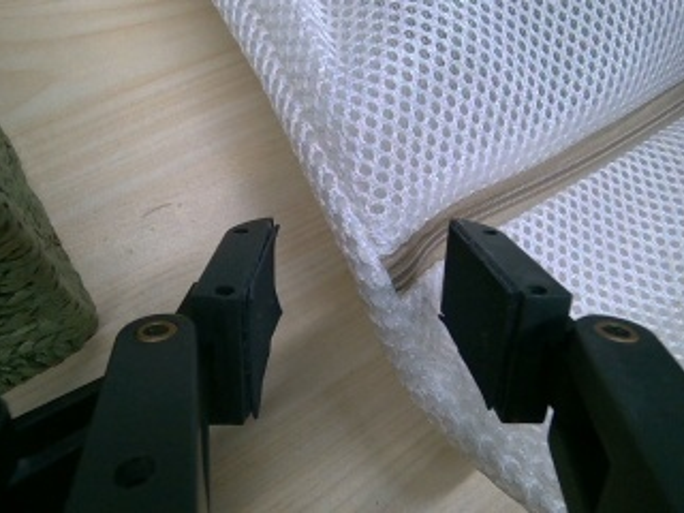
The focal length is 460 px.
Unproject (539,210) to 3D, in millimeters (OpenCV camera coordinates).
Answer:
(68, -16, 161)

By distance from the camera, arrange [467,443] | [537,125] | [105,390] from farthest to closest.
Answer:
[537,125] → [467,443] → [105,390]

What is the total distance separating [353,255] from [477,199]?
63mm

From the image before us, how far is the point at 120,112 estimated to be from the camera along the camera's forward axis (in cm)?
14.8

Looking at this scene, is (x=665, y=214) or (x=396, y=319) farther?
(x=665, y=214)

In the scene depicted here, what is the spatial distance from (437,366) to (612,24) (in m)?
0.151

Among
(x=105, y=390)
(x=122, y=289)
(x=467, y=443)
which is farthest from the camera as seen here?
(x=122, y=289)

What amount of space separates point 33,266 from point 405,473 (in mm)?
106

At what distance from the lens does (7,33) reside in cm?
14.8

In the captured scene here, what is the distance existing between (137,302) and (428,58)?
113 mm

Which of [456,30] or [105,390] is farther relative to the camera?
[456,30]

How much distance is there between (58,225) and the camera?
0.130 m

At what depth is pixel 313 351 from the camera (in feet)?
0.444

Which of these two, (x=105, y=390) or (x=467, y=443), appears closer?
(x=105, y=390)

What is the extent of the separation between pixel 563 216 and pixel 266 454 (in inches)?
4.88

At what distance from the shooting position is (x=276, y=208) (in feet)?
0.489

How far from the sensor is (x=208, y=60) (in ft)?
0.537

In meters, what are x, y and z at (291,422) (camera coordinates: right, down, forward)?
(-0.014, 0.045, 0.126)

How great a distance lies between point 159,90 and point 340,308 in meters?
0.095

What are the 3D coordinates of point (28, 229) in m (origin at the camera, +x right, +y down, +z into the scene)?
(-0.048, -0.004, 0.069)

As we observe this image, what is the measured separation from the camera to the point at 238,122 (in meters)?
0.157

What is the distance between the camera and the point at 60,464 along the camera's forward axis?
0.062 m

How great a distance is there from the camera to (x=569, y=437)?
0.071 m
